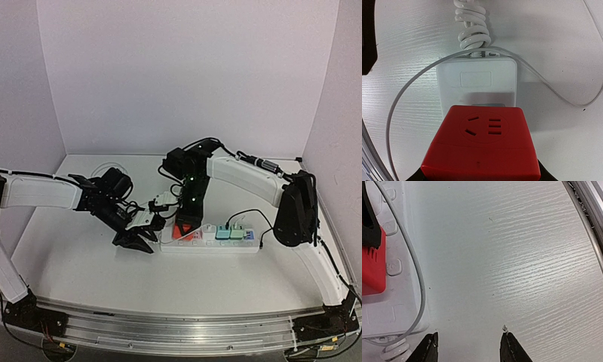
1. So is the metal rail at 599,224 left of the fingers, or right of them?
right
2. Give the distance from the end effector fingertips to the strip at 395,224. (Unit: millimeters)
143
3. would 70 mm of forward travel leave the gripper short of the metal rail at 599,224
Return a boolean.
True
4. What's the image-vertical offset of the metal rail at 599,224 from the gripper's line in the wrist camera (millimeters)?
up by 23
